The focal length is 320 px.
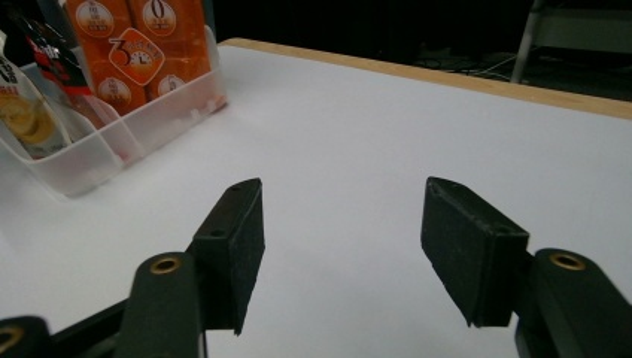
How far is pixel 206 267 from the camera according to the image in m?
0.071

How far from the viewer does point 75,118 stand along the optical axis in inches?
12.34

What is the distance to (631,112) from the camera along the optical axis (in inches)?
12.37

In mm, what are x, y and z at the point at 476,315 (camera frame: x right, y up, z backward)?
(37, -31, -75)

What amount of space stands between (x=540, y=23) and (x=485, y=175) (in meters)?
1.473

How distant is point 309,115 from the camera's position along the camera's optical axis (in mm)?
372

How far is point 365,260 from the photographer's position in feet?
0.718

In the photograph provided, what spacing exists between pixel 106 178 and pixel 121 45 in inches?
6.04

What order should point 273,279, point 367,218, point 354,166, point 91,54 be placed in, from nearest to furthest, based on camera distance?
1. point 273,279
2. point 367,218
3. point 354,166
4. point 91,54

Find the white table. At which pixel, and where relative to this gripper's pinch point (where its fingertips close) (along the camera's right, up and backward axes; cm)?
[373,126], offset (5.2, 6.5, -22.6)

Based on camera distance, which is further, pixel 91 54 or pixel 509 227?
pixel 91 54

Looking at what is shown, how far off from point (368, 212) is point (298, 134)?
5.24 inches

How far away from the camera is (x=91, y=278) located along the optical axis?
238 millimetres

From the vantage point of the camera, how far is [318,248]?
0.759ft

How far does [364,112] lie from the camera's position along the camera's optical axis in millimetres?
361

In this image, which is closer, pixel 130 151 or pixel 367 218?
pixel 367 218

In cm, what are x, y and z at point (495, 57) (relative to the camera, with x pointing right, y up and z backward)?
(108.0, 73.2, -191.8)

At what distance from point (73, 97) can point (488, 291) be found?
36.5cm
